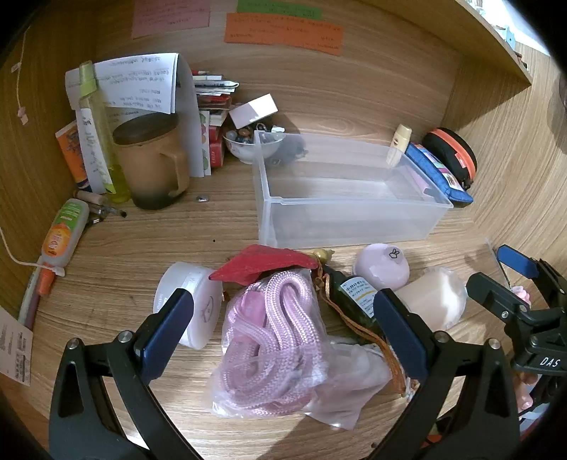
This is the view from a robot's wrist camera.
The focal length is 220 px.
<question>depth check: the spot at (171,283) beyond the spot at (256,110)? Answer yes or no.</question>
<answer>No.</answer>
<question>From the camera, how far is the spot at (197,294)?</question>
<answer>About 12.9 cm.</answer>
<question>Of the spot at (367,82) and the spot at (257,256), which one is farther from the camera?</question>
<answer>The spot at (367,82).</answer>
<question>Please tell me the depth of the spot at (393,238) as seen from the camera.</question>
<answer>About 26.7 cm.</answer>
<question>Is the spot at (442,284) less than 7 cm from the camera? Answer yes or no.</question>
<answer>No.</answer>
<question>What's the distance between the spot at (256,110) and the spot at (367,82)?</question>
<answer>About 24.1 cm.</answer>
